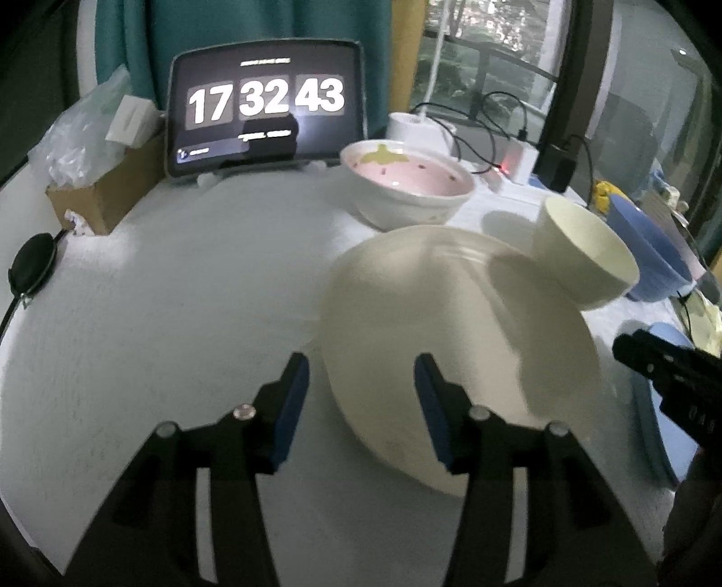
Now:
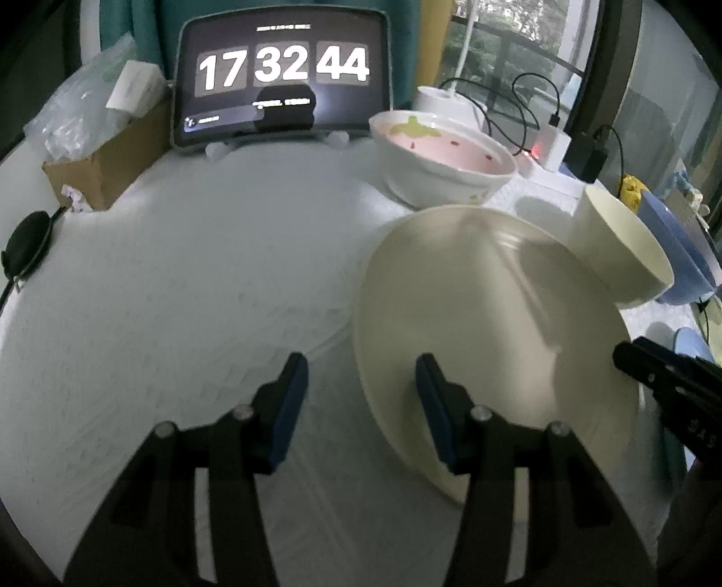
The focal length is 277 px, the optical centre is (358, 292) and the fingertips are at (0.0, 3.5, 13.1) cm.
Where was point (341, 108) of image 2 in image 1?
[319, 138]
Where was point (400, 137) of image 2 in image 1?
[371, 165]
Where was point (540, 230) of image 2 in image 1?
[499, 242]
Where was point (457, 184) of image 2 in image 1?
[419, 207]
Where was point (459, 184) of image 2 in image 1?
[420, 207]
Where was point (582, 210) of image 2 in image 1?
[541, 221]
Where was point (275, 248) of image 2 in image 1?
[259, 269]
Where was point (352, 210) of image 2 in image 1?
[326, 232]
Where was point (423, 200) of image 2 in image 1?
[389, 222]
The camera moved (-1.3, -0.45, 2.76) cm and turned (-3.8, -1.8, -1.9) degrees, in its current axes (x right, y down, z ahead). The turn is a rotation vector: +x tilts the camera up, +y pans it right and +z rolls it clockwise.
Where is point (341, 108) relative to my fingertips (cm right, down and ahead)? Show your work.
Match in image 1: (319, 138)
Lens distortion: too large to triangulate
Depth by eye ≈ 25.1 cm
Right of the camera ≈ -1.9 cm
Down from the camera ≈ -19.8 cm
From the fingertips = (right, down, depth) - fingertips = (-1.9, -19.8, 25.1) - (0.0, 3.5, 13.1) = (-1.9, -23.3, 12.0) cm
Between the fingers? no
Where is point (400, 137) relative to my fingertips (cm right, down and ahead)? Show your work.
Match in image 1: (371, 165)
Lens distortion: too large to triangulate
Depth by eye ≈ 22.1 cm
Right of the camera ≈ 3.8 cm
Down from the camera ≈ -13.9 cm
From the fingertips = (right, down, depth) - fingertips = (3.8, -13.9, 22.1) - (0.0, 3.5, 13.1) = (3.8, -17.4, 9.0) cm
Between the fingers? no
